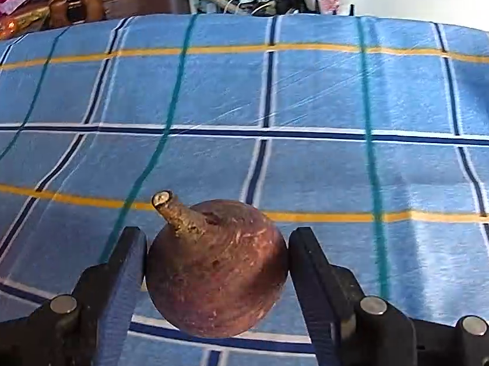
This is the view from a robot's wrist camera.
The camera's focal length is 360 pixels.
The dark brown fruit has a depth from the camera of 10.0 cm.
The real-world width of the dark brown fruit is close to 4.5 cm.
